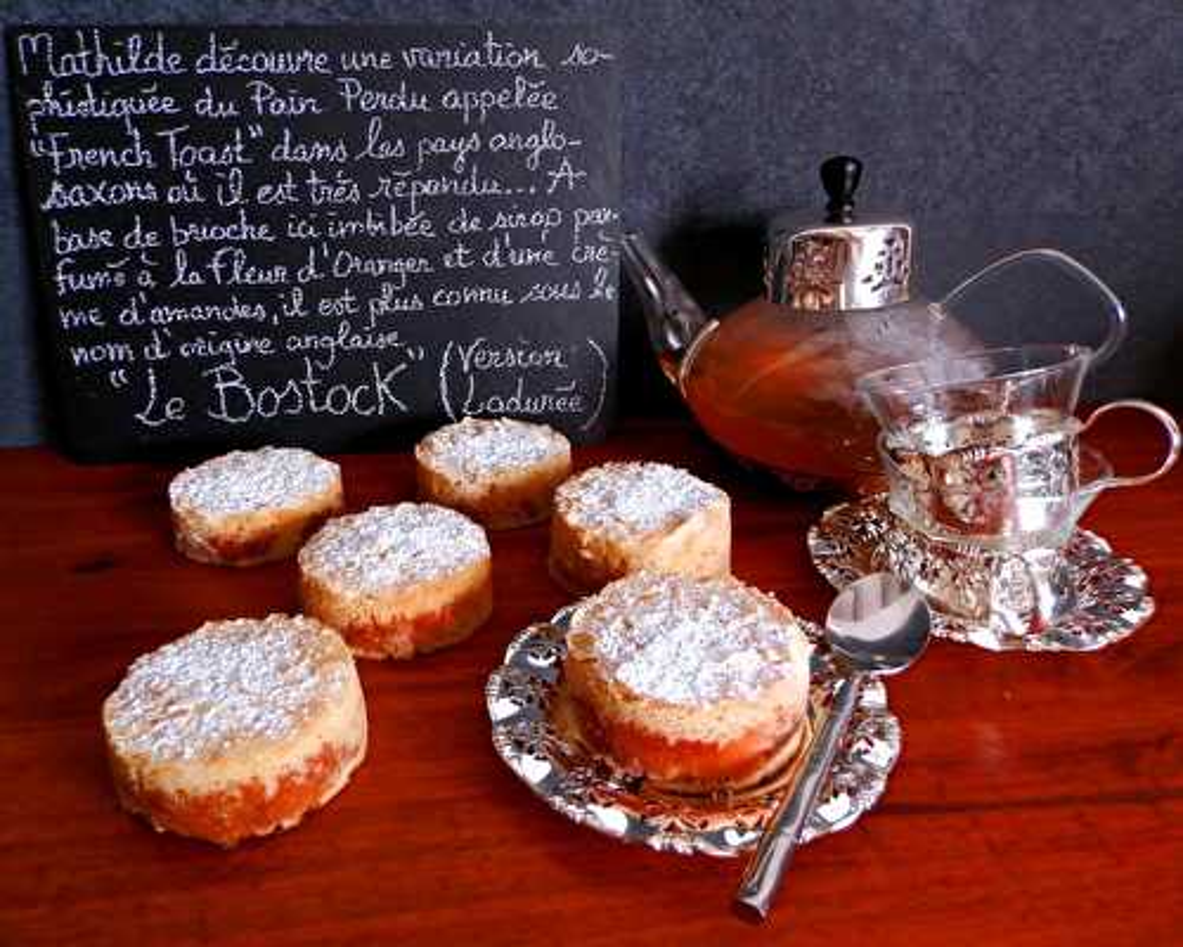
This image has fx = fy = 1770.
distance camera the spot at column 798, row 254 -> 0.665m.
I need to know which is nearer the camera, the silver saucer at pixel column 661, row 808 or the teapot silver lid at pixel column 838, row 252. -> The silver saucer.
How far from the silver saucer at pixel column 661, row 808 is the teapot silver lid at pixel column 838, row 252? -> 0.237m.
If you stretched a string from the round pastry at pixel column 237, row 728 straight to the silver teaspoon at pixel column 862, row 649, how long would it be? -> 0.206m.
How far is it from the spot at column 798, row 254 over to the glass cup at pixel column 975, row 387? -> 0.085m.
So how far away from us is the silver teaspoon at pixel column 862, row 649 in this picture? -> 0.590m.
Pick the nearer of the glass cup at pixel column 975, row 387 and the round pastry at pixel column 237, row 728. -> The round pastry.
Q: distance between the spot at column 24, row 602 and the spot at column 817, row 237? -> 0.319m.
